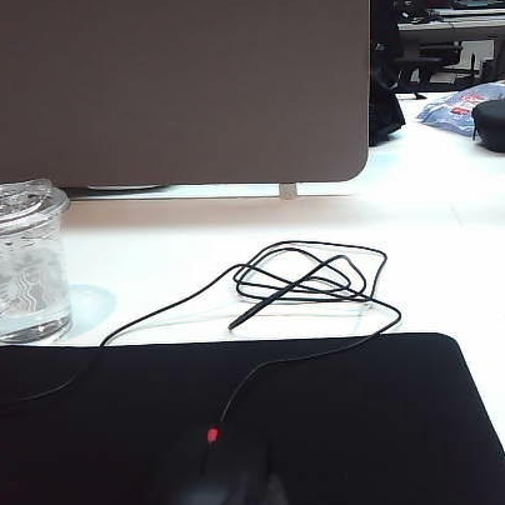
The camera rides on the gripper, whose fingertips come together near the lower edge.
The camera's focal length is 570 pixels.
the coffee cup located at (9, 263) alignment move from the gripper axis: 0.21 m to the left, 0.12 m down.
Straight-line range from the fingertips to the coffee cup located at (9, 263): 0.38 m.
